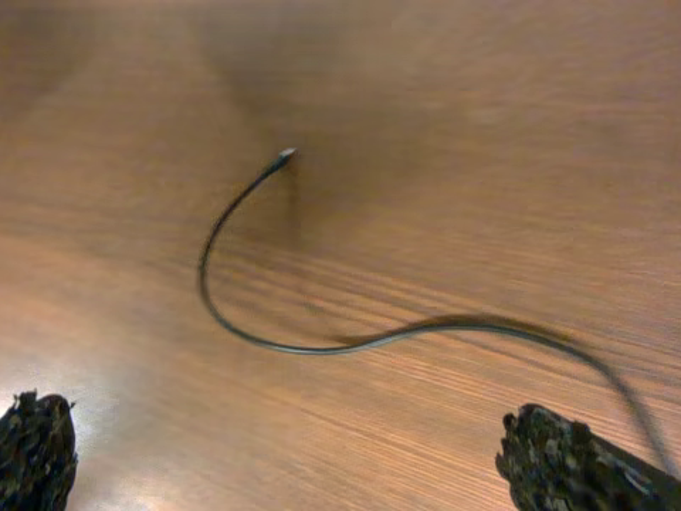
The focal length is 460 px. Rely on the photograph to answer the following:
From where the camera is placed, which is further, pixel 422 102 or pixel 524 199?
pixel 422 102

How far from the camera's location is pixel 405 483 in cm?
29.0

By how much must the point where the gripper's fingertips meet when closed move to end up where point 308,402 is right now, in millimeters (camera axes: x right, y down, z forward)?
(-13, 67, 222)

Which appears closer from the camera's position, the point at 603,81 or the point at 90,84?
the point at 603,81

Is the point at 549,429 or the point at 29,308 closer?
the point at 549,429

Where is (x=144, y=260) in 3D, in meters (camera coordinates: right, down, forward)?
(-0.170, 0.004, 0.383)

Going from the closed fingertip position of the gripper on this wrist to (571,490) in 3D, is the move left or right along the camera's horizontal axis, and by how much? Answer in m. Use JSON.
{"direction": "right", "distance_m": 0.048}

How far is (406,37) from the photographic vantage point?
0.381m

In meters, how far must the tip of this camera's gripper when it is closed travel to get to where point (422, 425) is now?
0.223

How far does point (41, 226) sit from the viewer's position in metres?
0.425

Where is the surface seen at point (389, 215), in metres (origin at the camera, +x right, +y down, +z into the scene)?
(0.035, -0.029, 0.340)

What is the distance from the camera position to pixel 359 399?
30.9cm

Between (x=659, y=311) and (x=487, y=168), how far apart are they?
0.134 meters

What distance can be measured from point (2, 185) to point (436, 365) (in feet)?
1.552

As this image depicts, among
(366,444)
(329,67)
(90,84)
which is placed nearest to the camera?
(366,444)

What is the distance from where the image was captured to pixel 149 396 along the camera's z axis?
0.347 meters

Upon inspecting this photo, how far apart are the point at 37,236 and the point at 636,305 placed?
0.492 m

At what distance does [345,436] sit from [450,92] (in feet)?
0.855

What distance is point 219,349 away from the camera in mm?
343

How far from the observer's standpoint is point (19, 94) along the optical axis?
0.492 metres

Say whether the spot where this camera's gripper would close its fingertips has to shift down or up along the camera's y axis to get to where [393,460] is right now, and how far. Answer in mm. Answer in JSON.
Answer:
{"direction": "down", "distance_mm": 95}

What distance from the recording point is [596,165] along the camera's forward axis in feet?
1.037

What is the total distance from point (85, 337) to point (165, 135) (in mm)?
195

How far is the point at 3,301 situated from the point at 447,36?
1.522ft

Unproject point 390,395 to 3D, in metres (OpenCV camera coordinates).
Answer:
(0.032, 0.091, 0.306)

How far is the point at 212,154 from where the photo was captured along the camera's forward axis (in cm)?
39.7

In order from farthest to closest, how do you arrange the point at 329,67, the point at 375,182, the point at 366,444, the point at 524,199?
the point at 329,67
the point at 375,182
the point at 524,199
the point at 366,444
